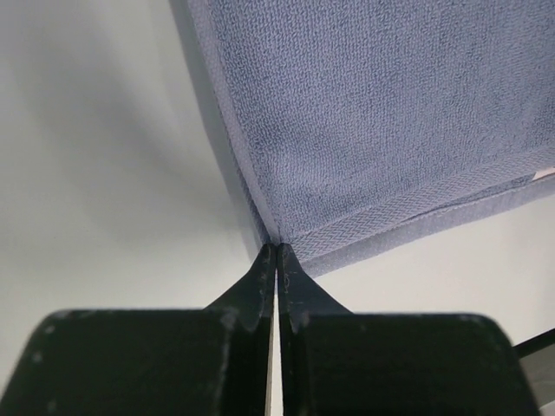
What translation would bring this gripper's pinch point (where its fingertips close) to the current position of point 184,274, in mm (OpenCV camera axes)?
(-44, 13, 12)

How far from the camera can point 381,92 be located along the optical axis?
14.1cm

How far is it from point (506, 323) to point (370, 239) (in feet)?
0.62

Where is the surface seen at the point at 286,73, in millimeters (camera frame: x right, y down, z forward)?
(2, -52, 127)

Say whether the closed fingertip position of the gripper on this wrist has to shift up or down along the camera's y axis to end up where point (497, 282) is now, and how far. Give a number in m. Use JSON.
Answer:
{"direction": "down", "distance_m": 0.035}

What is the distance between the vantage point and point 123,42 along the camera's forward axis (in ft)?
0.36

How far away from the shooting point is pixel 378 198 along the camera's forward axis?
16.7 cm

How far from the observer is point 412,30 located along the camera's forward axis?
5.22 inches

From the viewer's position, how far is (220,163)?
140mm

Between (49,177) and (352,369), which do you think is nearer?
(352,369)

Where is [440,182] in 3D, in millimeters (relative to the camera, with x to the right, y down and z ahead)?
(82, -15, 173)

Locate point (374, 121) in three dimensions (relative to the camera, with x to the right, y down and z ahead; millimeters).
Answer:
(41, -39, 147)

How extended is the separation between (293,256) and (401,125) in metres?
0.08

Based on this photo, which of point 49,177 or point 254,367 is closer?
point 254,367

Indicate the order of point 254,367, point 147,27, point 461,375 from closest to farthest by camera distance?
point 461,375, point 254,367, point 147,27

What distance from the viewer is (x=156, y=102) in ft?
0.40

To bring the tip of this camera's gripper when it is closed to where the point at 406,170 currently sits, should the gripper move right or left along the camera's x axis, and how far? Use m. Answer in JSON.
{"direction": "right", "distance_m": 0.063}

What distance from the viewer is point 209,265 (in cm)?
16.3

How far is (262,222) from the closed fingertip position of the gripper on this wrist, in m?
0.02

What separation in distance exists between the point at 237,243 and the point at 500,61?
0.478 ft

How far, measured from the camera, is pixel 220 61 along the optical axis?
0.12 m

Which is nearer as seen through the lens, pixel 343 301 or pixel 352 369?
pixel 352 369

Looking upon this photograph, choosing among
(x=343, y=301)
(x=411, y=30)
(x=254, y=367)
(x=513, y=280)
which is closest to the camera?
(x=254, y=367)

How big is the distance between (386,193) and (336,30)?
0.08 metres

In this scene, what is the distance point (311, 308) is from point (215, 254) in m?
0.09

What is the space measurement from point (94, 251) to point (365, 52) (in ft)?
0.45

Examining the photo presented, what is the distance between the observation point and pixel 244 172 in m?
0.14
